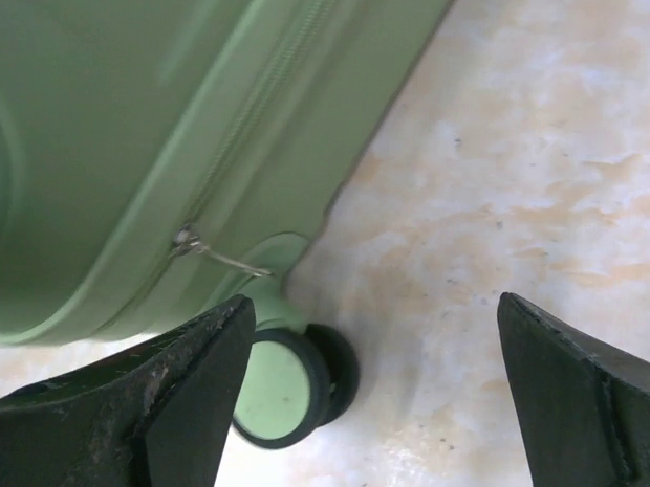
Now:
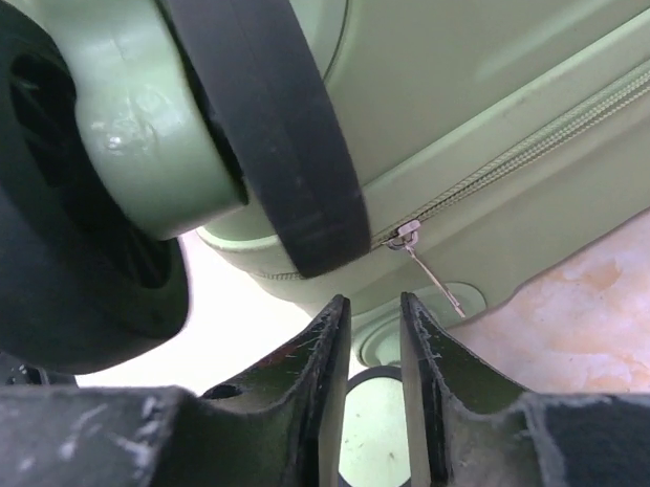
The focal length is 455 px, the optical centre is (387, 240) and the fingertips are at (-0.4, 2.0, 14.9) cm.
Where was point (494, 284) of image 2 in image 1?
[300, 220]
